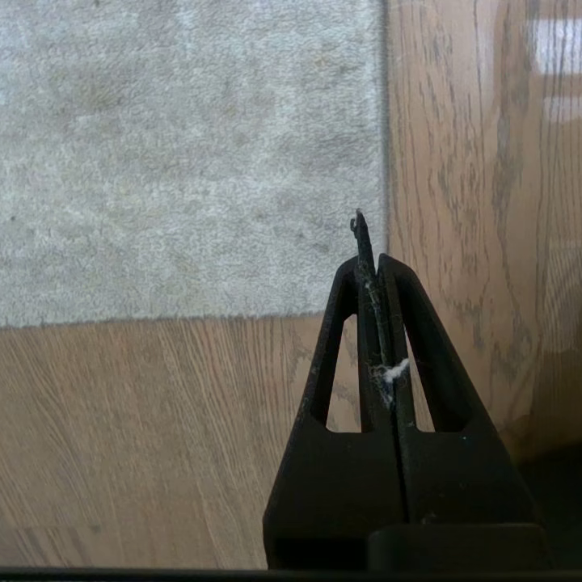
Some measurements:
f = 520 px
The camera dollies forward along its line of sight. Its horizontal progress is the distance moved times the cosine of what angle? 65 degrees.
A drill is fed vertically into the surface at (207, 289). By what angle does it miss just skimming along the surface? 83 degrees.
